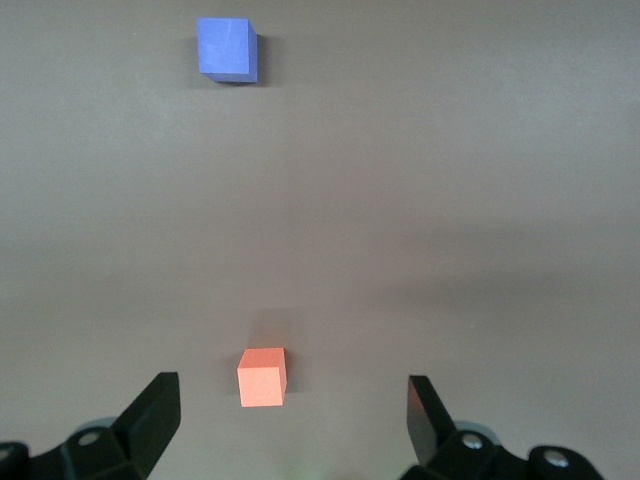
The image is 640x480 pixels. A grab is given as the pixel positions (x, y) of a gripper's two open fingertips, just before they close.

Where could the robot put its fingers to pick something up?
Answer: [[236, 363], [291, 379]]

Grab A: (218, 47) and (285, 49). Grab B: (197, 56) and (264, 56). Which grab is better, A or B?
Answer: B

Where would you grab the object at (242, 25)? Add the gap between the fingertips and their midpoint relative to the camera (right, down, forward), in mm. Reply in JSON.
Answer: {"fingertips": [[208, 81], [257, 28]], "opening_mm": 90, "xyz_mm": [-114, -234, 484]}

